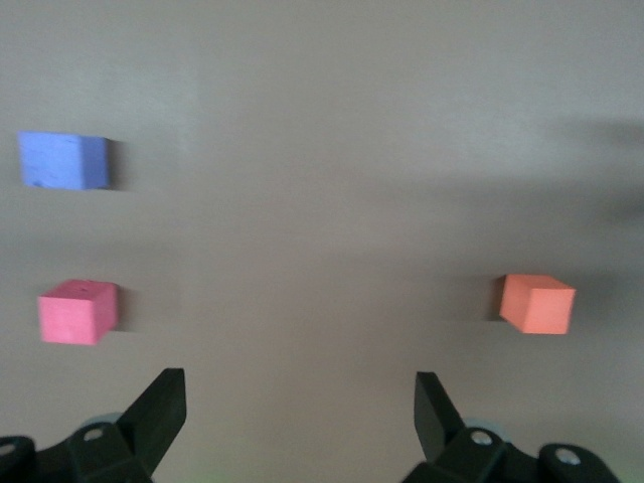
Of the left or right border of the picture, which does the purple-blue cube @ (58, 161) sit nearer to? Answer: left
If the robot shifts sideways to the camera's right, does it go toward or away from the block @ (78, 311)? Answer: away from
